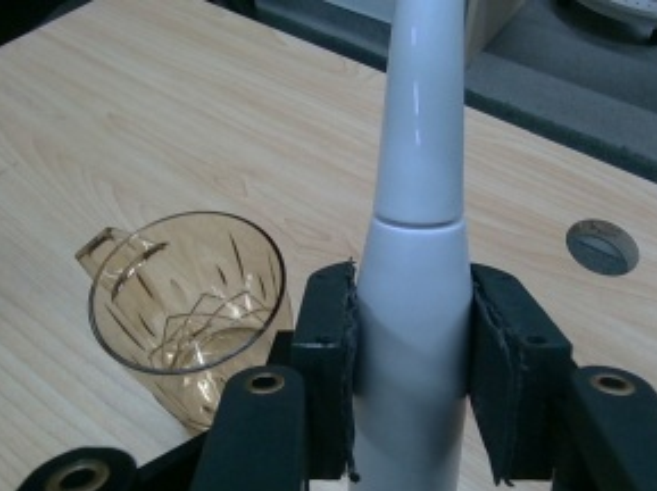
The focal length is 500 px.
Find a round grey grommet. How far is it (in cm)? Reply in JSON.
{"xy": [601, 246], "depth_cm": 34.0}
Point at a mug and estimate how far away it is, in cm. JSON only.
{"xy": [185, 301], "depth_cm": 25.8}
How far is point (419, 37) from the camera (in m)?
0.078
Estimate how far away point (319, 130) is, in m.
0.400
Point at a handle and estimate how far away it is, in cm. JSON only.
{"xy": [419, 283], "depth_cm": 8.6}
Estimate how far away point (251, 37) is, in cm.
47.6
